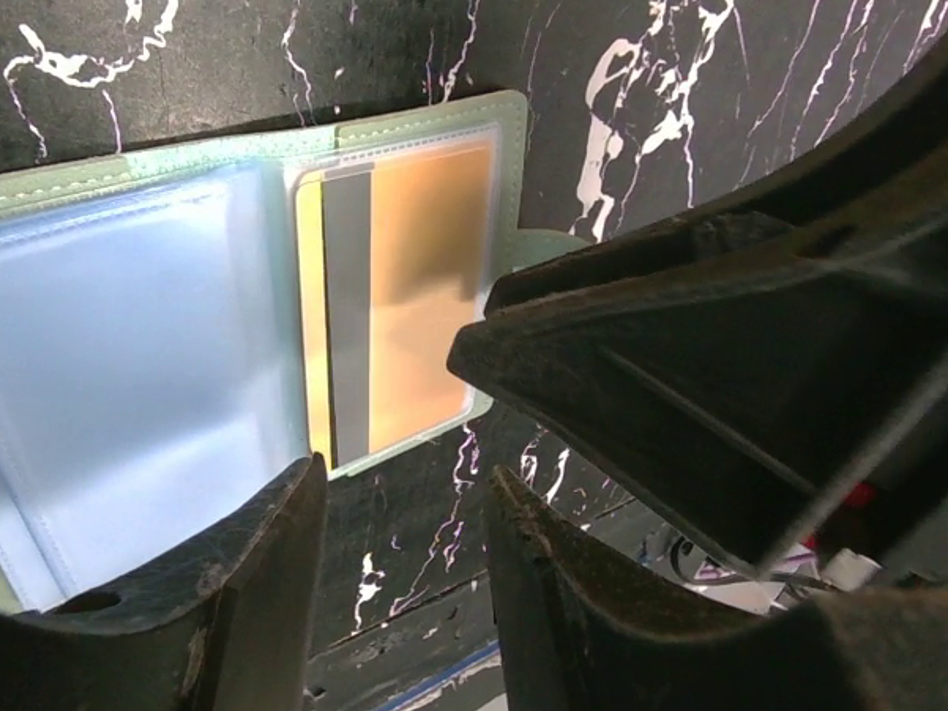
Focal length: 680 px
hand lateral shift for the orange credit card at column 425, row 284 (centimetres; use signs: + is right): +0.6
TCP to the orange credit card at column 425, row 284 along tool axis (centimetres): 5.3
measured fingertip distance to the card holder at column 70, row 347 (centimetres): 7.2
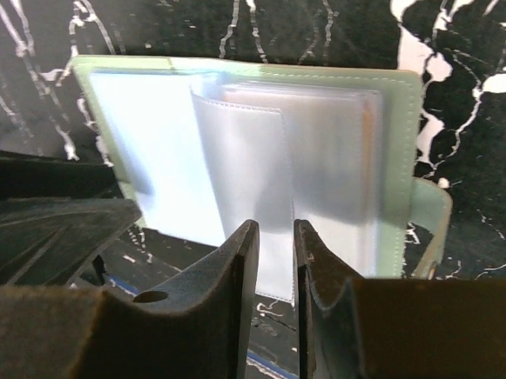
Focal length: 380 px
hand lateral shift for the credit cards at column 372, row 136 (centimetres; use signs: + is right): +3.7
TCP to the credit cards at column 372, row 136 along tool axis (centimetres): 2.0
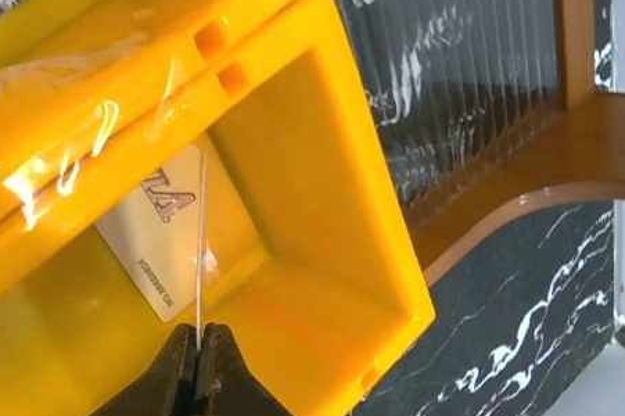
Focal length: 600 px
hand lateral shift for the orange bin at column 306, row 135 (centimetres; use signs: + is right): +3.0
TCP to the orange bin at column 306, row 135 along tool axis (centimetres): 5.6
